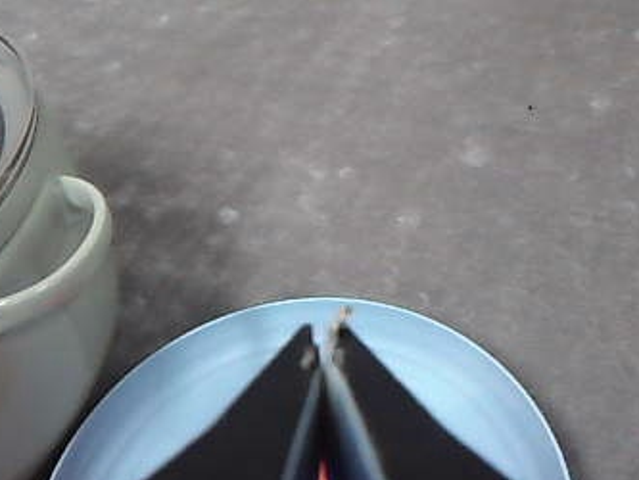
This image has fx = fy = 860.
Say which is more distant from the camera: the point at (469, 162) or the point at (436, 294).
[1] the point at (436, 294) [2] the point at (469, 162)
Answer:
[2] the point at (469, 162)
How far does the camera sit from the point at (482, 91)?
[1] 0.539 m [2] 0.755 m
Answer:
[1] 0.539 m
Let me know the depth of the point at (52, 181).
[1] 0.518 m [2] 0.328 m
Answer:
[2] 0.328 m
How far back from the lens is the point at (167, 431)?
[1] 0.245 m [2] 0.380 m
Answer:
[2] 0.380 m
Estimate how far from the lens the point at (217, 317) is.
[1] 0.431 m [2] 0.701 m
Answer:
[1] 0.431 m
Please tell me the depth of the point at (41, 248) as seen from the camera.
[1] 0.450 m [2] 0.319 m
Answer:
[2] 0.319 m
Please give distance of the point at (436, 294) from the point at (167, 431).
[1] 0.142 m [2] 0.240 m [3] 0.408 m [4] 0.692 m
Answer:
[1] 0.142 m
